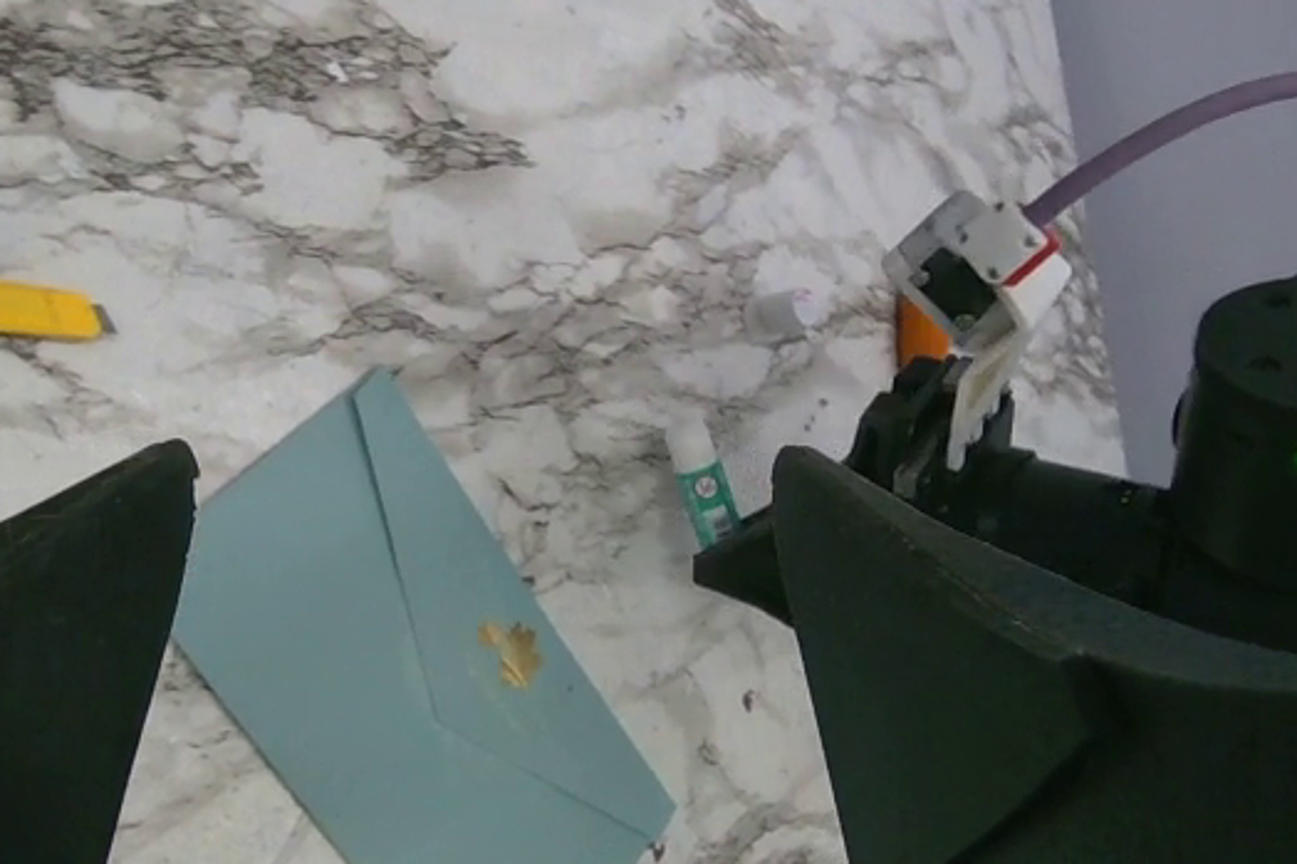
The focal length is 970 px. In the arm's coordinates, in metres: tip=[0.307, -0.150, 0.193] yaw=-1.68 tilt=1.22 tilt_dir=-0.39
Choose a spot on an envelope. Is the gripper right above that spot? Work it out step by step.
Envelope: pixel (355, 617)
Going straight down, the gripper lands at: (137, 527)
Error right in the image ≈ 0.073 m
Error up in the image ≈ -0.027 m
Image right, in the arm's axes = (cos(yaw), sin(yaw)) = (cos(-1.68), sin(-1.68)) = (-0.109, -0.994)
Image up, in the arm's axes = (-sin(yaw), cos(yaw)) = (0.994, -0.109)
Move = error right · image right + error up · image up = 0.073 · (-0.109, -0.994) + (-0.027) · (0.994, -0.109) = (-0.035, -0.070) m
Target = tip + move = (0.307, -0.150) + (-0.035, -0.070) = (0.272, -0.220) m
Distance to move = √((-0.035)² + (-0.070)²) = 0.078 m
Lined up (within 0.02 m)? 0.078 ≥ 0.02, so no
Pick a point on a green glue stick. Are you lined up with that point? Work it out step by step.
Green glue stick: pixel (701, 476)
Going straight down, the gripper lands at: (137, 527)
Error right in the image ≈ 0.225 m
Error up in the image ≈ 0.029 m
Image right, in the arm's axes = (cos(yaw), sin(yaw)) = (cos(-1.68), sin(-1.68)) = (-0.109, -0.994)
Image up, in the arm's axes = (-sin(yaw), cos(yaw)) = (0.994, -0.109)
Move = error right · image right + error up · image up = 0.225 · (-0.109, -0.994) + 0.029 · (0.994, -0.109) = (0.004, -0.227) m
Target = tip + move = (0.307, -0.150) + (0.004, -0.227) = (0.311, -0.377) m
Distance to move = √(0.004² + (-0.227)²) = 0.227 m
Lined up (within 0.02 m)? 0.227 ≥ 0.02, so no
